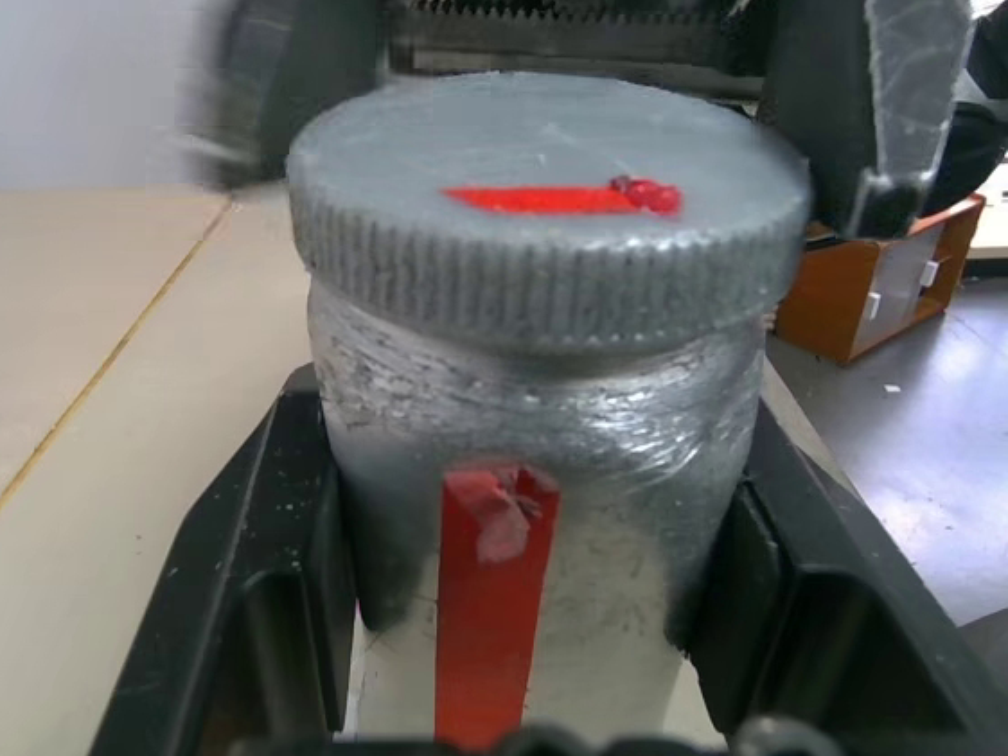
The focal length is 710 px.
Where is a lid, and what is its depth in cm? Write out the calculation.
Pixel: (478, 209)
Opposite edges: (293, 212), (807, 212)
Apparent span = 807 - 293 = 514 px
True span ≈ 4.2 cm
Depth = focal length * true span / apparent span = 710 * 4.2 / 514 = 5.8 cm
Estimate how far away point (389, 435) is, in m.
0.061
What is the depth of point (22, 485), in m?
0.329
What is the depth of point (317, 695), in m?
0.067
